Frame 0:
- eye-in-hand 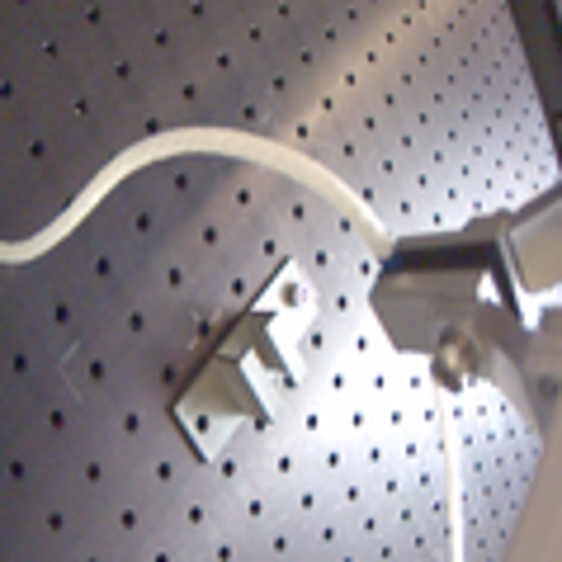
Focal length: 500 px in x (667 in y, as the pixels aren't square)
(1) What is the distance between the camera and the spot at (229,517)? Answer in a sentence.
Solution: It's about 9.1 inches away.
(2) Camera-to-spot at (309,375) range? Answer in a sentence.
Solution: It's roughly 10.3 inches from the lens.
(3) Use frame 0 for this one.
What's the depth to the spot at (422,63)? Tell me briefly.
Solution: Around 13.0 inches.
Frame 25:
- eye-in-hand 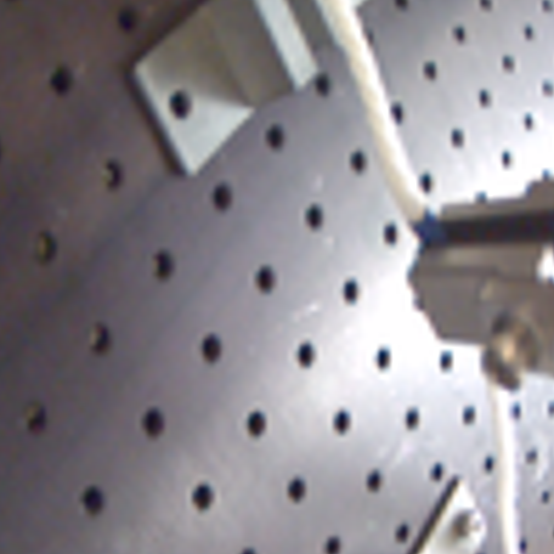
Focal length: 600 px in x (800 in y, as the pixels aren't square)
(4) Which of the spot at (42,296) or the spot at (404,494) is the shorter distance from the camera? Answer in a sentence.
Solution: It looks like the spot at (42,296) is nearer.
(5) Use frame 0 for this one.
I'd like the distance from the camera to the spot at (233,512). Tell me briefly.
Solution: About 9.1 inches.
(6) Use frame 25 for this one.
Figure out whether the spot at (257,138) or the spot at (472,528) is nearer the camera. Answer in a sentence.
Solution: The spot at (257,138) is closest.
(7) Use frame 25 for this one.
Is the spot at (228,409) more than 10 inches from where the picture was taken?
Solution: no
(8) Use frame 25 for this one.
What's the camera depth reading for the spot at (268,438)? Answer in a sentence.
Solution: The depth is 7.1 inches.
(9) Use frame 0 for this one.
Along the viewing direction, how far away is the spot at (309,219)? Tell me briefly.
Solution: Approximately 10.4 inches.
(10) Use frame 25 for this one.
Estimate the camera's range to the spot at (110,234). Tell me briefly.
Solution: 6.0 inches or so.
